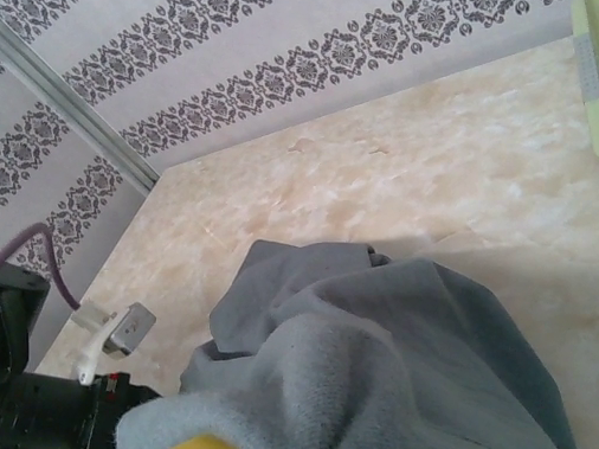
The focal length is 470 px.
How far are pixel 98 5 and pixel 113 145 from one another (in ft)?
0.927

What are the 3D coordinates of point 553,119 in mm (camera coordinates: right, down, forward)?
(232, -96, 435)

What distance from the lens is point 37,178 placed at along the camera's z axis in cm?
79.9

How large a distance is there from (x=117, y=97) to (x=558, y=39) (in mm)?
671

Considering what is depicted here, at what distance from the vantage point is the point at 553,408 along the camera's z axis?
0.840 ft

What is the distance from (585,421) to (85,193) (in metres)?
0.844

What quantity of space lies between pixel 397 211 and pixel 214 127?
437 millimetres

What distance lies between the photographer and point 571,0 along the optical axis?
49.0 centimetres

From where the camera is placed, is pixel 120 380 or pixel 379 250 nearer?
pixel 120 380

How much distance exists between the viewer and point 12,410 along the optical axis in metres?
0.303

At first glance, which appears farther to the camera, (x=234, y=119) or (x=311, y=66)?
(x=234, y=119)

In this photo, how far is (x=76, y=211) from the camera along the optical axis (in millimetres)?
846

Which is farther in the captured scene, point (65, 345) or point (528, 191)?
point (65, 345)

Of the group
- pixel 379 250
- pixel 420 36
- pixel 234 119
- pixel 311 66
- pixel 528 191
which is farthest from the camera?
pixel 234 119

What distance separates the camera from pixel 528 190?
39.6 centimetres

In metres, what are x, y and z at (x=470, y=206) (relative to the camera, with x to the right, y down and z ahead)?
(0.153, -0.015, 0.420)

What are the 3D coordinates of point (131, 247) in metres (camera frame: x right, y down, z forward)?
(-0.284, 0.038, 0.780)

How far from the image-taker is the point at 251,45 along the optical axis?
0.655 meters

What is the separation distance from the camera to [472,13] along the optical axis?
0.530 meters

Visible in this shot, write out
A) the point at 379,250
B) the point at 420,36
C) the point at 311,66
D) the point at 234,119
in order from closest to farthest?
the point at 379,250
the point at 420,36
the point at 311,66
the point at 234,119

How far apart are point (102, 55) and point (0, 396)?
23.89 inches

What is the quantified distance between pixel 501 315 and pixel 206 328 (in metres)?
0.328

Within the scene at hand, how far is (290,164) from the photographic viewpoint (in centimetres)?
65.5
